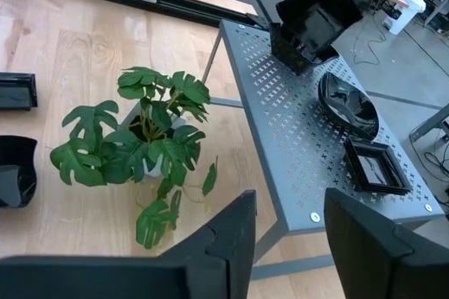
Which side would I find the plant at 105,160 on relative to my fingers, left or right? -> left
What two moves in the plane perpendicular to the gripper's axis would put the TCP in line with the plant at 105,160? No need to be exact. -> left: 17 cm and down: 5 cm
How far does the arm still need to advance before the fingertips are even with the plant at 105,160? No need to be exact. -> 16 cm
